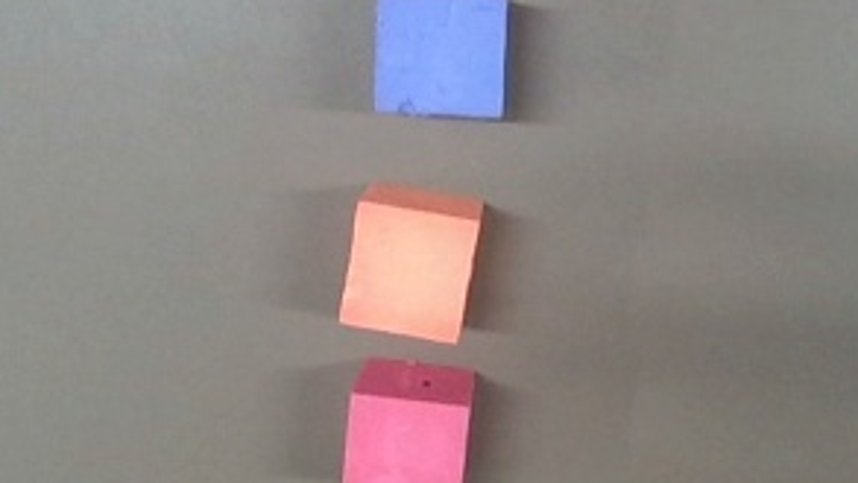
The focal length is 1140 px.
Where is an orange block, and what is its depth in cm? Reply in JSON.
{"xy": [414, 259], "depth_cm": 55.8}
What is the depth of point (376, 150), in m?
0.609
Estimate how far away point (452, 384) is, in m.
0.598
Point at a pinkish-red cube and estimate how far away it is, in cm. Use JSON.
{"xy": [408, 434], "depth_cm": 56.6}
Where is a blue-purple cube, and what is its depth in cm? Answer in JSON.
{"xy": [443, 57], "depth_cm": 54.3}
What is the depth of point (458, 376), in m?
0.609
